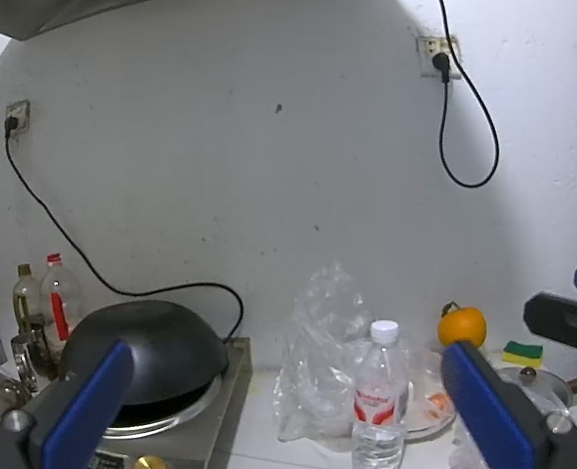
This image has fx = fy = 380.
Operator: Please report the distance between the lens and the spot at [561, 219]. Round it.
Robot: 67 cm
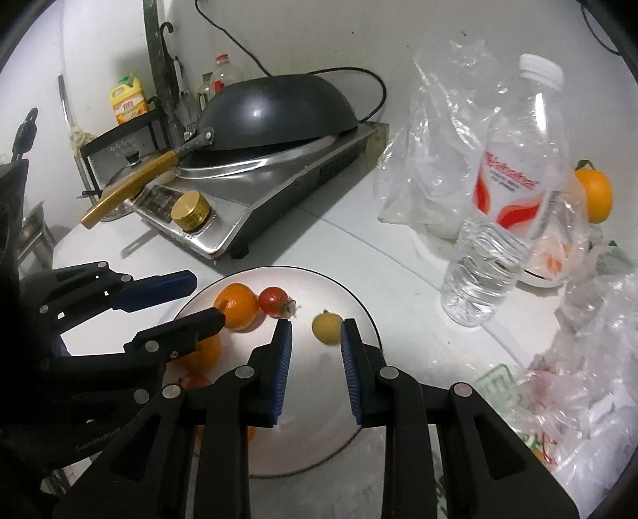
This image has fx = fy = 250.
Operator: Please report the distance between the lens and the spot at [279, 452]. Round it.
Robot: 12 cm
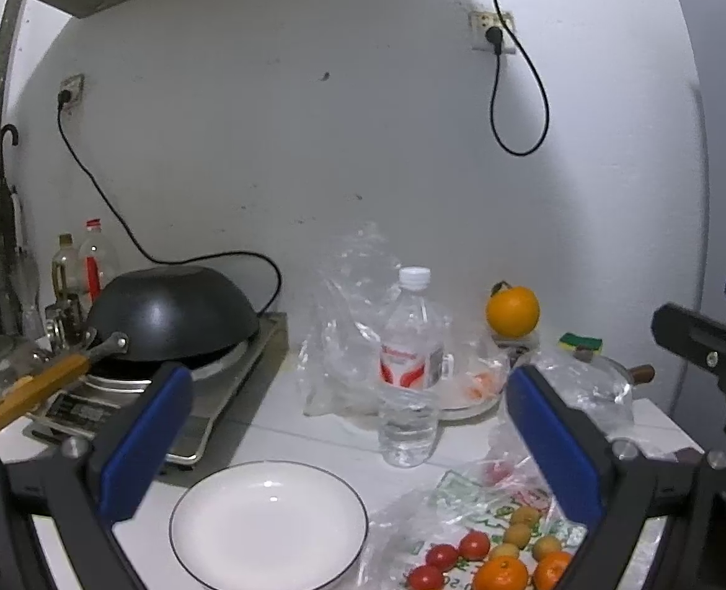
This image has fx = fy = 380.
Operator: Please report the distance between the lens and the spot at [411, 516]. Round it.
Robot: 30 cm
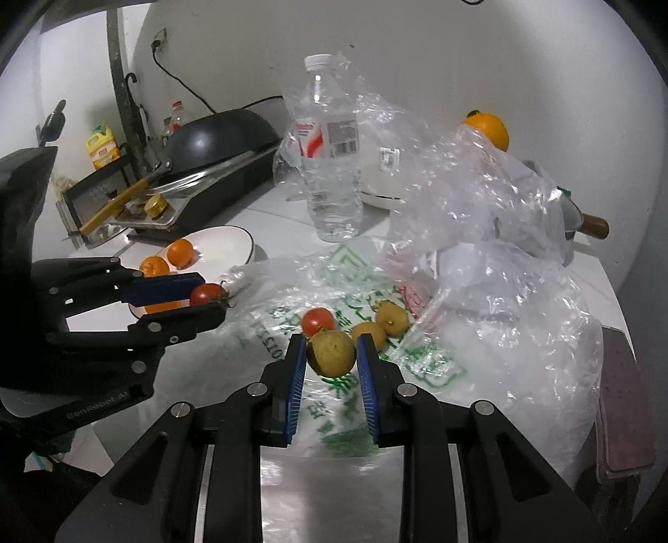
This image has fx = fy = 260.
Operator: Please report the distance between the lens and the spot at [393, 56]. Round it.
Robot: 39 cm
